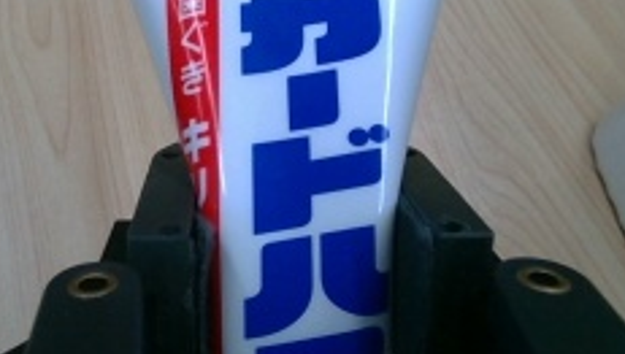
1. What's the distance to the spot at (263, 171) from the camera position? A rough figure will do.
0.08 m
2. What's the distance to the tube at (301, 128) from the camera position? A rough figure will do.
0.08 m
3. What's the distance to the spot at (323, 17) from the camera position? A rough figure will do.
0.07 m
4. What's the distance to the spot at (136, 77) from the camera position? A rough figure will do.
0.22 m
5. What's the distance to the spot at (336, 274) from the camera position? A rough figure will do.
0.08 m
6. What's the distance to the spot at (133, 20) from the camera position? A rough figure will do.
0.23 m
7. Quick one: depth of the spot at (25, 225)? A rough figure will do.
0.19 m
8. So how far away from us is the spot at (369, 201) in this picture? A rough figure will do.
0.08 m
